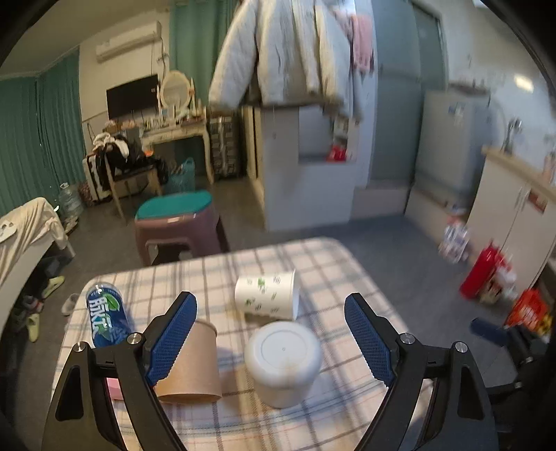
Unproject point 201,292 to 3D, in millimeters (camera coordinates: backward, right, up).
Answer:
(-347, -118, -95)

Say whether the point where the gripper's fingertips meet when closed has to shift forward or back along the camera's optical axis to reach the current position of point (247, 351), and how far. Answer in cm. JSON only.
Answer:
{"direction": "forward", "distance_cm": 3.5}

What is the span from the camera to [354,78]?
0.881 meters

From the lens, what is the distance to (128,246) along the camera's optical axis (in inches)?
53.14

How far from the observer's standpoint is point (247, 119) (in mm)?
1883

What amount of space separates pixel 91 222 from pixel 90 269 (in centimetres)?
95.4

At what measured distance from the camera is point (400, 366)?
0.186 feet

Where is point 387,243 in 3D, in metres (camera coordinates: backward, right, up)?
(-1.277, 0.782, -0.040)

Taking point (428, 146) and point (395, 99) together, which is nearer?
point (395, 99)

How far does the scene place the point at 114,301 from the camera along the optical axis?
0.850 feet

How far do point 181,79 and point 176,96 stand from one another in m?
0.231

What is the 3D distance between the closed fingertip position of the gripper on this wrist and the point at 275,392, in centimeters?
10.5

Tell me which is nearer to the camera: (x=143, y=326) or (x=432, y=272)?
(x=143, y=326)

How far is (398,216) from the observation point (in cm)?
156.7

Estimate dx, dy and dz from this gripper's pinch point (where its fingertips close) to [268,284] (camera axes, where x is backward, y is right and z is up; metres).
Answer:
(-0.148, -0.002, -0.027)

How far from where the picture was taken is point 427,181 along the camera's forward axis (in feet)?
4.119

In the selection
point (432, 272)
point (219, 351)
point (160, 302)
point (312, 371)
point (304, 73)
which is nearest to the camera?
point (312, 371)

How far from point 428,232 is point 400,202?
0.357 m

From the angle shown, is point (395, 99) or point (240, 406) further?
point (395, 99)

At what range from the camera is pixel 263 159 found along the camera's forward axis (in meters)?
1.137

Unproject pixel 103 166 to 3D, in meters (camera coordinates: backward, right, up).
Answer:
(-1.285, -1.363, 0.588)

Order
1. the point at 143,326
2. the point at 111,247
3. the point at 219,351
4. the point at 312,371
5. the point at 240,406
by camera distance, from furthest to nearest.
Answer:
the point at 111,247 → the point at 143,326 → the point at 219,351 → the point at 240,406 → the point at 312,371

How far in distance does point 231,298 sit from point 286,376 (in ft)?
0.686

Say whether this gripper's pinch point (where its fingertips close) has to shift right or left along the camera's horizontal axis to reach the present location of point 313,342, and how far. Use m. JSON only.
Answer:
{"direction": "right", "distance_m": 0.039}

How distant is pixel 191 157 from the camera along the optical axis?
2.291 metres

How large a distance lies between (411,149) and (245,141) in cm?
164.5

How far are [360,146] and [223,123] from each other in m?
1.405
